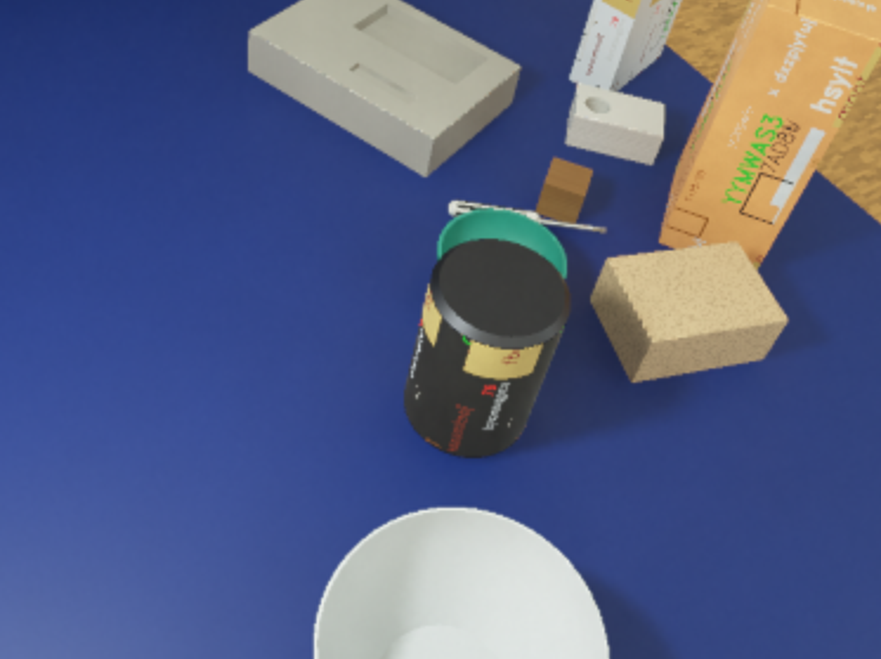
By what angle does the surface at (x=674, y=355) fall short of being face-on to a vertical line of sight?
90°
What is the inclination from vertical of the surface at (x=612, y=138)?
1°
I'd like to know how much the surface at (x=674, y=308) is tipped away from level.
0°
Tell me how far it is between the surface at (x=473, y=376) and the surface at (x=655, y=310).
155 millimeters
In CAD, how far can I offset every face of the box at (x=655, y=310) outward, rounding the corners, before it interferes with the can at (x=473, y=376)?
72 millimeters
